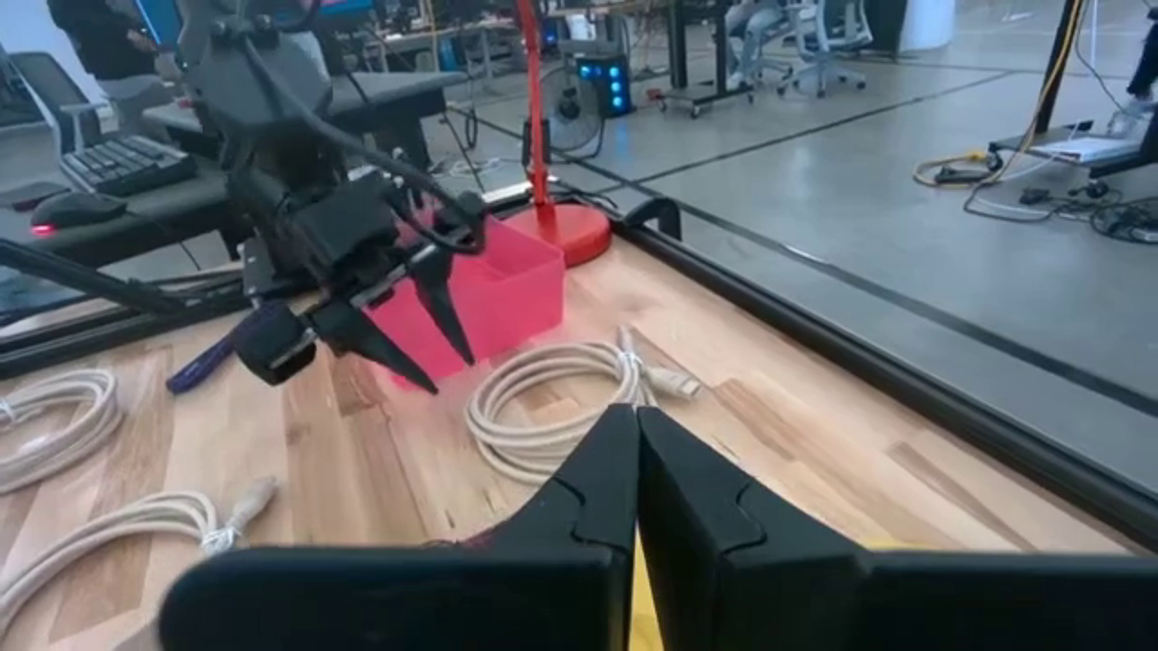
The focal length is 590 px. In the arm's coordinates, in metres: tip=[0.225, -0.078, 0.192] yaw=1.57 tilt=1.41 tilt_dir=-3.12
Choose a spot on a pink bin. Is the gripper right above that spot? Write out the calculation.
Pink bin: pixel (516, 319)
Spot straight below the gripper: below the picture
Gap right in the picture ≈ -0.088 m
Gap up in the picture ≈ 0.367 m
Picture right, in the arm's axes = (cos(yaw), sin(yaw)) = (cos(1.57), sin(1.57)) = (0.001, 1.000)
Picture up, in the arm's axes = (-sin(yaw), cos(yaw)) = (-1.000, 0.001)
Move = gap right · picture right + gap up · picture up = -0.088 · (0.001, 1.000) + 0.367 · (-1.000, 0.001) = (-0.367, -0.088) m
New position = tip + move = (0.225, -0.078) + (-0.367, -0.088) = (-0.142, -0.166) m
Length of the move = √((-0.367)² + (-0.088)²) = 0.377 m
Lined up (within 0.02 m)? 0.377 ≥ 0.02, so no
